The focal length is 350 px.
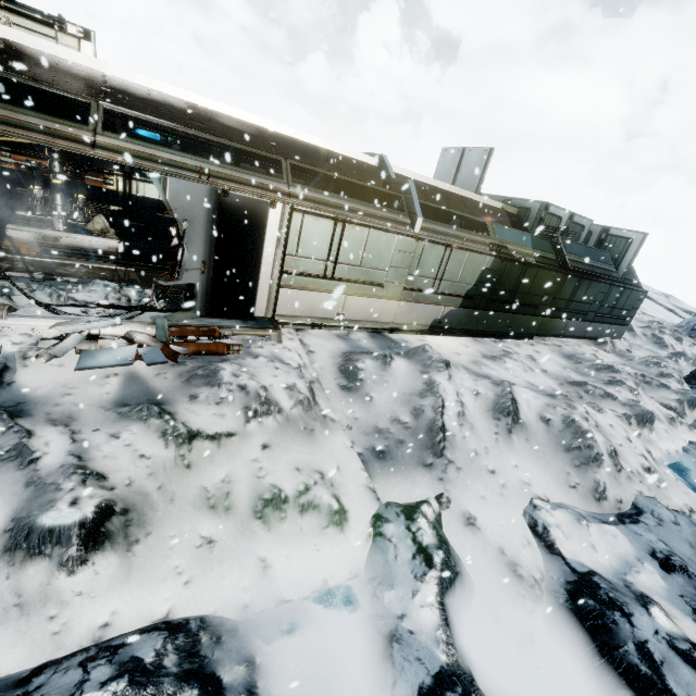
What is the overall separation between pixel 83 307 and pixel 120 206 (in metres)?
8.42

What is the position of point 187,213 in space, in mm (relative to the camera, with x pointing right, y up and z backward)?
(-2953, 2472, -6406)

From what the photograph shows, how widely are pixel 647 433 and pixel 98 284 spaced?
14.5 m

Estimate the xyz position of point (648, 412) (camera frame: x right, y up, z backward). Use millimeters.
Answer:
(8546, -1839, -9891)

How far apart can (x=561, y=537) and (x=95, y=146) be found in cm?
1032

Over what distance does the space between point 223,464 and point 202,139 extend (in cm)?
1059

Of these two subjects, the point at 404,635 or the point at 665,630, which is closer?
the point at 404,635

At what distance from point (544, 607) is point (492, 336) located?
936 centimetres

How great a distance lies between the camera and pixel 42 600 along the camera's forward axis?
3.24 meters

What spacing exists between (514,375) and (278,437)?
7.39 m

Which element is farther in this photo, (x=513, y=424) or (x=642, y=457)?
(x=642, y=457)

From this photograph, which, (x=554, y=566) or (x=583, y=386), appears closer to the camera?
(x=554, y=566)

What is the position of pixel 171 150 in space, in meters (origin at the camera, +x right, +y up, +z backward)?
(-3.45, 3.85, -6.79)

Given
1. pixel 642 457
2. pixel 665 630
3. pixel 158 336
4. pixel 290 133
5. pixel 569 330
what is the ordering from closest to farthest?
1. pixel 665 630
2. pixel 158 336
3. pixel 642 457
4. pixel 290 133
5. pixel 569 330

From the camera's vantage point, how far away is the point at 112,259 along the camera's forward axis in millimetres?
11266

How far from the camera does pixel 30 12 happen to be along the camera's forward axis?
8477 mm

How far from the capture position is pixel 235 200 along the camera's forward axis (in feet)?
23.6

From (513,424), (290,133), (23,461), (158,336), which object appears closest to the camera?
(23,461)

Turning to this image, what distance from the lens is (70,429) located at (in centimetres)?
430

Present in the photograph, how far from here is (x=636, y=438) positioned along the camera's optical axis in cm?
869

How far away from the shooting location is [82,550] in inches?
134

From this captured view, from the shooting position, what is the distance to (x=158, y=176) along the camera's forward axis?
18.5 feet

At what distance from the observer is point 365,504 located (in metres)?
5.33
